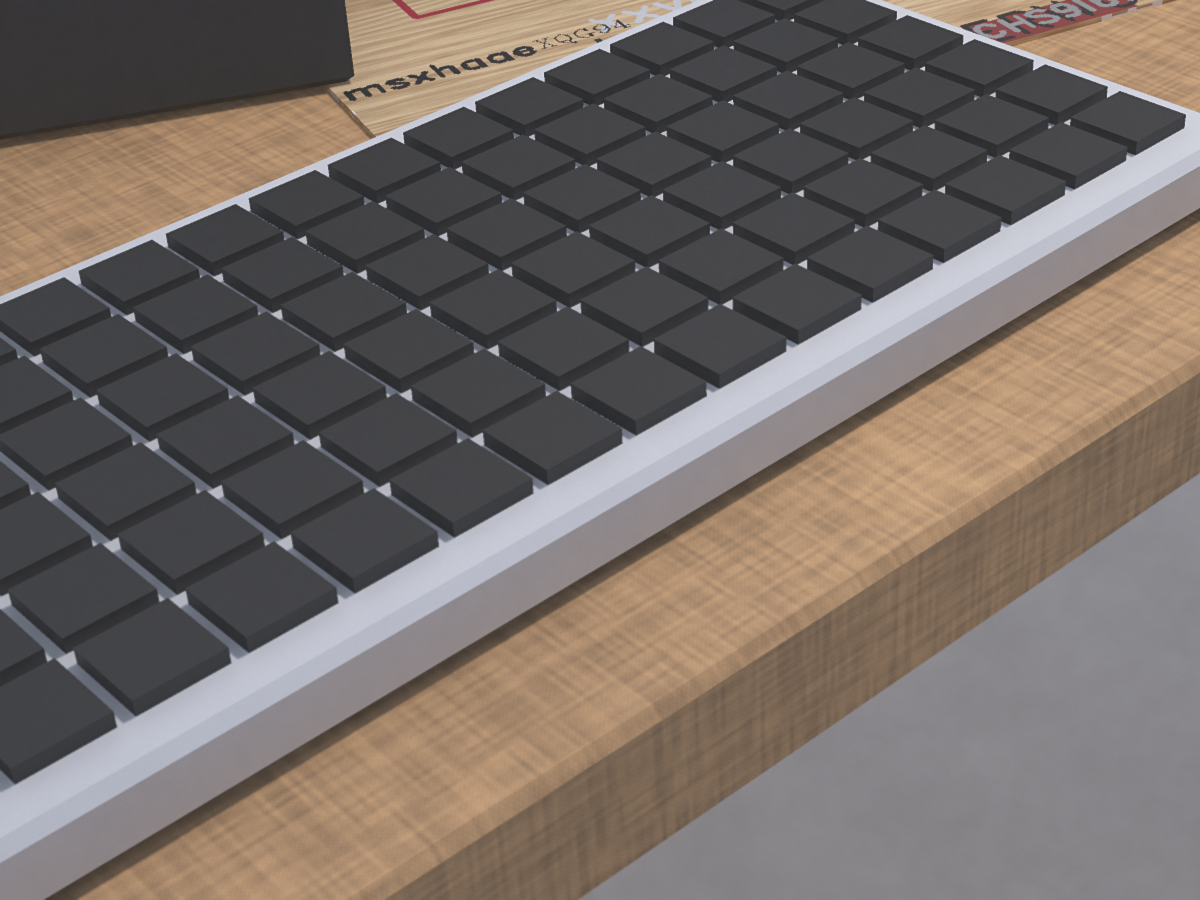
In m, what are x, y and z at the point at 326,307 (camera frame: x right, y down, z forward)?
(-0.049, -0.025, 0.380)

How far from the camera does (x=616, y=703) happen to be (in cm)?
31.7

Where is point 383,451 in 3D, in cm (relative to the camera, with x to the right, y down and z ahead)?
(-3.5, 0.0, 34.2)

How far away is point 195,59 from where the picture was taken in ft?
1.58

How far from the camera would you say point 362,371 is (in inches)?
14.46

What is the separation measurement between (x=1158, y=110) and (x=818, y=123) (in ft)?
0.22

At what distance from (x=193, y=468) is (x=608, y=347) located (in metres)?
0.07

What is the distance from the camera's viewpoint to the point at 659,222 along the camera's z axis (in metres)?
0.40

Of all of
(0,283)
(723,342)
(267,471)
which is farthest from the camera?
(0,283)

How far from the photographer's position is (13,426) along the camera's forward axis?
0.36m

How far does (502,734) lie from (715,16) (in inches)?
8.50

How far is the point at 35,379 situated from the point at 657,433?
4.24 inches

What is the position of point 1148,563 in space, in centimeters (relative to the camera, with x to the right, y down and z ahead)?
(35.8, 7.4, 139.3)

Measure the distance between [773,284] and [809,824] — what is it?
877 mm

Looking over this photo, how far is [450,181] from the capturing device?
417mm

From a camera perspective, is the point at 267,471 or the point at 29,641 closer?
the point at 29,641

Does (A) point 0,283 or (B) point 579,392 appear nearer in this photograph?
(B) point 579,392

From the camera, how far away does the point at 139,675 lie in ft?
0.98

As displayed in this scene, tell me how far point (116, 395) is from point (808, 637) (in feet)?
0.40

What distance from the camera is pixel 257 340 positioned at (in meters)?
0.37

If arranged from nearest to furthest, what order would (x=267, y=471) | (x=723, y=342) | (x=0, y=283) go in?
(x=267, y=471)
(x=723, y=342)
(x=0, y=283)

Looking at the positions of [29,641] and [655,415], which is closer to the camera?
[29,641]

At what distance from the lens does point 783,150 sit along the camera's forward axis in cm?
42.0
